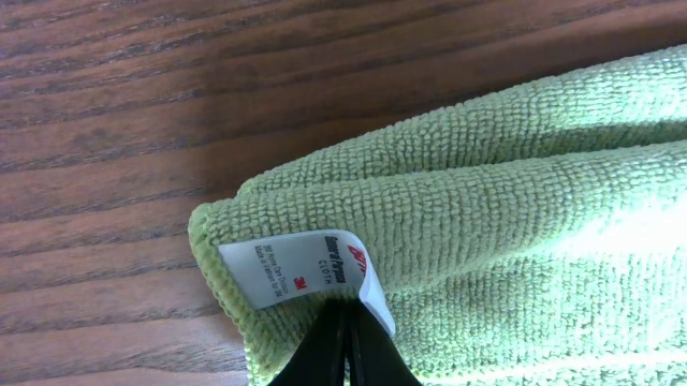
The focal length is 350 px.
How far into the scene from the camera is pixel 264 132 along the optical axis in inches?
3.48

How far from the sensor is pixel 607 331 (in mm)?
90

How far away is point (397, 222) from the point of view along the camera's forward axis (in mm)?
75

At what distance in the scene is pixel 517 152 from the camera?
8.0cm

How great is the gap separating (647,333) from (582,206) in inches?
1.88

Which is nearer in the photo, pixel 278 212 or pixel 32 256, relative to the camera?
pixel 278 212

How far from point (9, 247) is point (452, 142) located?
12.0 centimetres

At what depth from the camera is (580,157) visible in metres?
0.08

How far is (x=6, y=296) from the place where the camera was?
0.319 ft

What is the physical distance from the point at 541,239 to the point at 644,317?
0.04m

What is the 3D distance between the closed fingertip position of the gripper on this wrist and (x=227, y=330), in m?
0.03

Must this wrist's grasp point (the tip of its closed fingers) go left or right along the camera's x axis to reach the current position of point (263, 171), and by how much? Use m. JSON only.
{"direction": "left", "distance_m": 0.020}

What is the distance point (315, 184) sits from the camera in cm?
7.8

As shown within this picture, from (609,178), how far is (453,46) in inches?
1.80

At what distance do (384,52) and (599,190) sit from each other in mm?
57

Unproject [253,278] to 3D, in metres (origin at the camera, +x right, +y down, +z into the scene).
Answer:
(-0.021, 0.019, 0.079)

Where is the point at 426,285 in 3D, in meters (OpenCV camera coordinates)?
(0.020, 0.023, 0.086)

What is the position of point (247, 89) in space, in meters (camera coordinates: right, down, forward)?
(-0.024, -0.026, 0.086)

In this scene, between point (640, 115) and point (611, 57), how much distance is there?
1.8cm

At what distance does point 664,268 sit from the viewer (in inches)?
3.40

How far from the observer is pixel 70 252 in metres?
0.10

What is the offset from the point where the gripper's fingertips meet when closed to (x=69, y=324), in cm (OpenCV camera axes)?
(-7.9, 0.4, 0.4)
